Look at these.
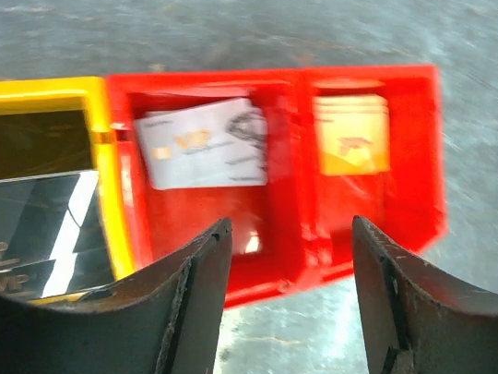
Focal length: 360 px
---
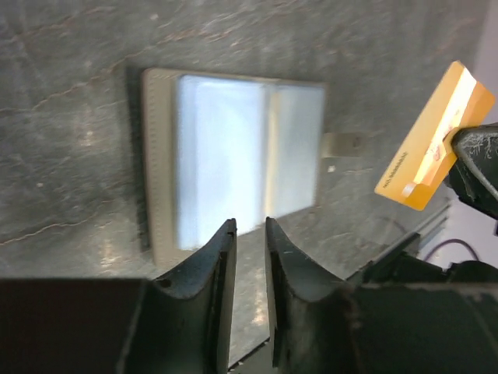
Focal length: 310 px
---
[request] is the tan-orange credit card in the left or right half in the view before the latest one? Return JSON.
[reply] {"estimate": "right"}
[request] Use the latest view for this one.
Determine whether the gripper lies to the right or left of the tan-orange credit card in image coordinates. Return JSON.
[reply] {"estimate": "left"}
